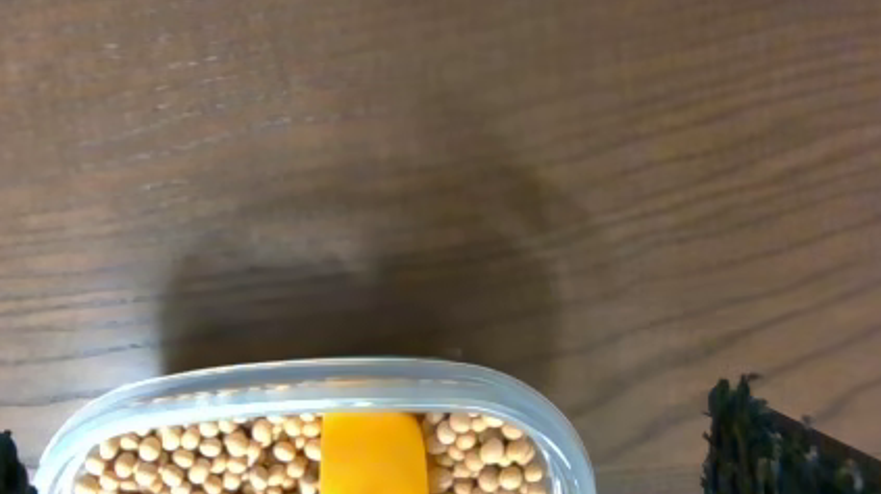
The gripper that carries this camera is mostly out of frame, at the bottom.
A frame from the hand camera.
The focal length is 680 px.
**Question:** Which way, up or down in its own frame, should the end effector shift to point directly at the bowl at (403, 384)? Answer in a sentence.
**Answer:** In the gripper frame, pointing straight at the bowl at (403, 384) requires the gripper to move down.

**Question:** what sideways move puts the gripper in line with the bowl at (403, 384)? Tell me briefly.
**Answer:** Best guess: 1.6 centimetres to the right.

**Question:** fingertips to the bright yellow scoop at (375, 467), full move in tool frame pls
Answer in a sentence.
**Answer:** Move 0.9 centimetres to the right, 6.6 centimetres down and 7.2 centimetres forward.

